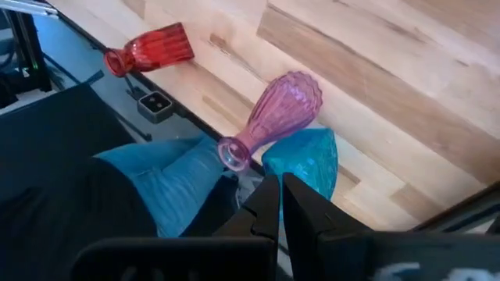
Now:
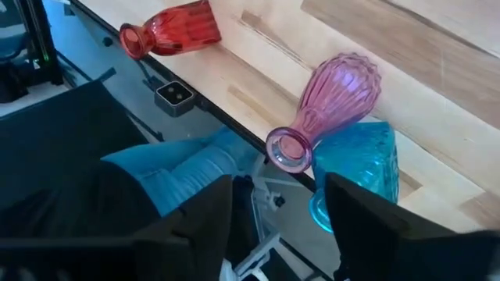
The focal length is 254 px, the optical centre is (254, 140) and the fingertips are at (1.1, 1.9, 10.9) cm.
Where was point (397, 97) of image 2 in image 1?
[335, 107]
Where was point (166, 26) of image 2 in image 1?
[145, 48]
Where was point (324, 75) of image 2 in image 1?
[271, 92]
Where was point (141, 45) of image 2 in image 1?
[121, 65]
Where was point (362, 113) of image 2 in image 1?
[303, 122]
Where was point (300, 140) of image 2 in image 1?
[241, 148]
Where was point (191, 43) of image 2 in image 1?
[168, 61]
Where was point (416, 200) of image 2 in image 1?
[358, 193]
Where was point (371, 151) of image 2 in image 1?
[309, 153]
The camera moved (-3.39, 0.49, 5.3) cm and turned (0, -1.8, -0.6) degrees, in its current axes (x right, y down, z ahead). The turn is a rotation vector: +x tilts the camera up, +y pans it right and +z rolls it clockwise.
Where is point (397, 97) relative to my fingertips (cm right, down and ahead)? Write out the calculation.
In image 1: (335, 107)
Lens distortion: small
With the camera's turn undone = (335, 107) rotated by (0, 1.8, 0.6) degrees = (344, 108)
Parallax in x = 344 - 397 = -53 px
Pixels from centre = 344 - 254 = 90 px
Depth = (focal length × move right - pixels from centre × move ahead) / parallax = (254 × (-3.39) - 90 × 5.3) / (-53) = (-861.06 - 477) / (-53) = -1338.06 / (-53) = 25.2 cm
Right of the camera = (x - centre x) × depth / focal length = (397 - 254) × 25.2 / 254 = 14.2 cm
Down from the camera = (y - centre y) × depth / focal length = (97 - 140) × 25.2 / 254 = -4.3 cm
Offset = (right, down, depth) - fingertips = (14.2, -4.3, 25.2) - (1.1, 1.9, 10.9) = (13.1, -6.2, 14.3) cm
Would the fingertips close on that exact spot? no
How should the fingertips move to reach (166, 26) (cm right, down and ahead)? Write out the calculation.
In image 1: (145, 48)
Lens distortion: small
With the camera's turn undone = (145, 48) rotated by (0, 1.8, 0.6) degrees = (155, 48)
Parallax in y = 48 - 26 = 22 px
Pixels from centre = 48 - 140 = -92 px
Depth = (focal length × move down - pixels from centre × move ahead) / parallax = (254 × 0.49 - (-92) × 5.3) / 22 = (124.46 - (-487.6)) / 22 = 612.06 / 22 = 27.8 cm
Right of the camera = (x - centre x) × depth / focal length = (166 - 254) × 27.8 / 254 = -9.6 cm
Down from the camera = (y - centre y) × depth / focal length = (26 - 140) × 27.8 / 254 = -12.5 cm
Offset = (right, down, depth) - fingertips = (-9.6, -12.5, 27.8) - (1.1, 1.9, 10.9) = (-10.7, -14.4, 16.9) cm
Would the fingertips close on that exact spot? no
